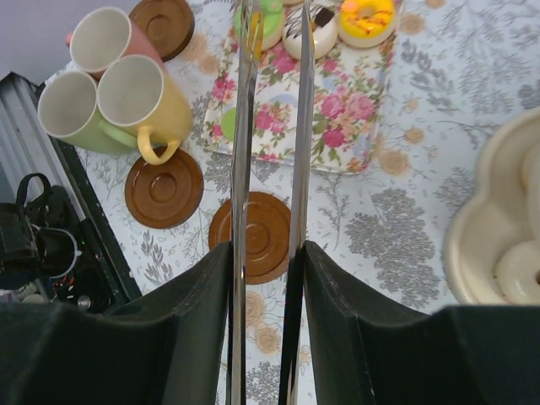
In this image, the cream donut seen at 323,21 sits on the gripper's right.
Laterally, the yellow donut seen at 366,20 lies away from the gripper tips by 11 centimeters to the right.
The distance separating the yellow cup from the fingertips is 30 centimeters.
